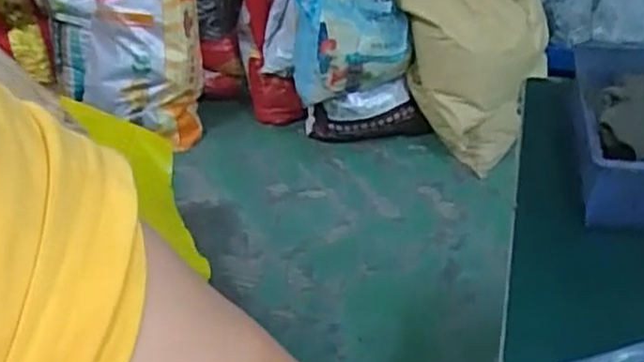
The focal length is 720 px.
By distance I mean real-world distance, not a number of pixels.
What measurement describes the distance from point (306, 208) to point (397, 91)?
360 mm

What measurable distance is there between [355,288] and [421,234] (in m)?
0.189

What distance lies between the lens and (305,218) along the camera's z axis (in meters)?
1.672

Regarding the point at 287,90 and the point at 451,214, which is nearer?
the point at 451,214

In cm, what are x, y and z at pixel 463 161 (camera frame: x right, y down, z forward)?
(33.9, -4.5, 172.3)

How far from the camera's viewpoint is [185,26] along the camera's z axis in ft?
6.957

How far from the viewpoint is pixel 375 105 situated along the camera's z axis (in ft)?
5.864

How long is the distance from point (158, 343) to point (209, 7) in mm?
2327

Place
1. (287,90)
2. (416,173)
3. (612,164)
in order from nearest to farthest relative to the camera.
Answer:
1. (612,164)
2. (416,173)
3. (287,90)

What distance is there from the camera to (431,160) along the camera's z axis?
5.707ft

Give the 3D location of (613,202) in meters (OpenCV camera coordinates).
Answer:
(0.162, 0.012, 0.399)

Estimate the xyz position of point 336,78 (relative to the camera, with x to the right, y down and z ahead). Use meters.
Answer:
(0.036, -0.248, 1.756)

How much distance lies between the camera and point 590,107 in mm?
418

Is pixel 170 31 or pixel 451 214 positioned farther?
pixel 170 31

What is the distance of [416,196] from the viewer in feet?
5.323

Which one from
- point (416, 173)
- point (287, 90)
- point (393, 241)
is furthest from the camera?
point (287, 90)

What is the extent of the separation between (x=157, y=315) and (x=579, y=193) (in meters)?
0.281

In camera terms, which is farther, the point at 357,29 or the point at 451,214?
the point at 357,29

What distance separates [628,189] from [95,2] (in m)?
2.168

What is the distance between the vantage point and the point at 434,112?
1.721 meters

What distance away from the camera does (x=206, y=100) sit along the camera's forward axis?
2189 mm

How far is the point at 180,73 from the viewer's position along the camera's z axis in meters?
2.055

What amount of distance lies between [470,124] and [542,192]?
1.271 m
